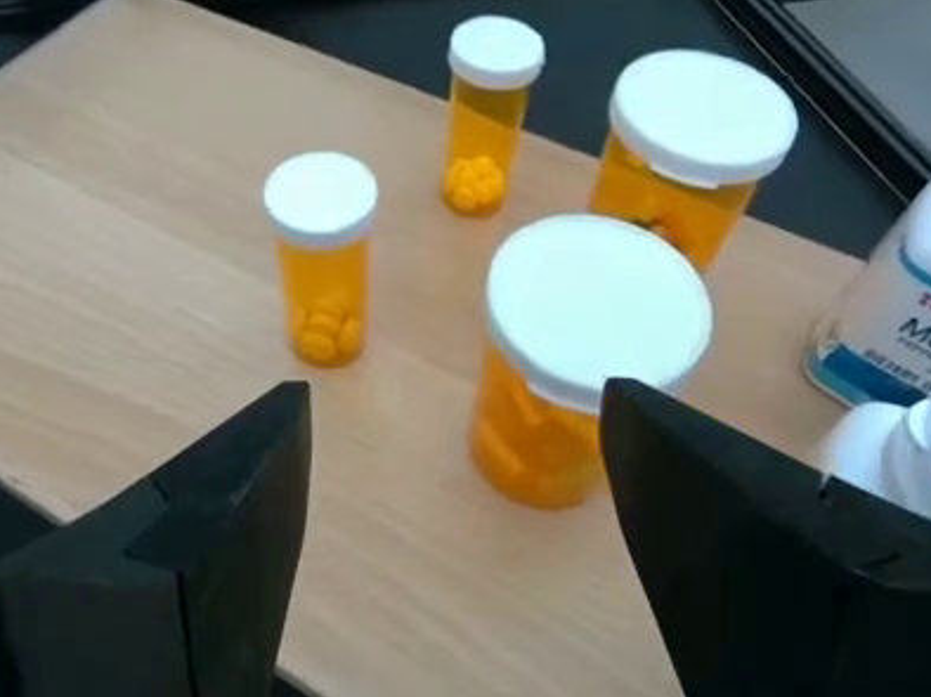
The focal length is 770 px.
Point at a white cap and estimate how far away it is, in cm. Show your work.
Position in the image: (601, 313)
Opposite edges: (490, 315), (710, 315)
Size in the image = 710 - 490 = 220 px
Physical size ≈ 4.4 cm
Distance = focal length × physical size / size in the image = 770 × 4.4 / 220 = 15.4 cm
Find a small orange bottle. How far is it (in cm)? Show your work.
Position in the image: (322, 187)
Opposite edges: (280, 259), (367, 259)
Size in the image = 367 - 280 = 87 px
Physical size ≈ 2.1 cm
Distance = focal length × physical size / size in the image = 770 × 2.1 / 87 = 18.6 cm
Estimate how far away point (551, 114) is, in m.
0.515
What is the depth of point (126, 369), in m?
0.216
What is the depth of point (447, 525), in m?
0.191
